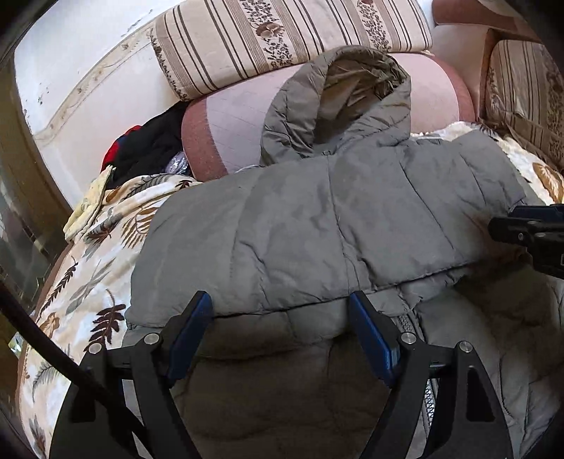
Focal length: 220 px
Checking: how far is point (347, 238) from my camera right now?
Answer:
142 millimetres
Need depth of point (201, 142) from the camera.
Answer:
441 millimetres
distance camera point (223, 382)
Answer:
113 millimetres
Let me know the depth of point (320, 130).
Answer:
356 millimetres
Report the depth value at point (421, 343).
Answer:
65 millimetres
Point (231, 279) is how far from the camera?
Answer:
139 millimetres
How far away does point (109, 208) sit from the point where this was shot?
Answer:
494 millimetres
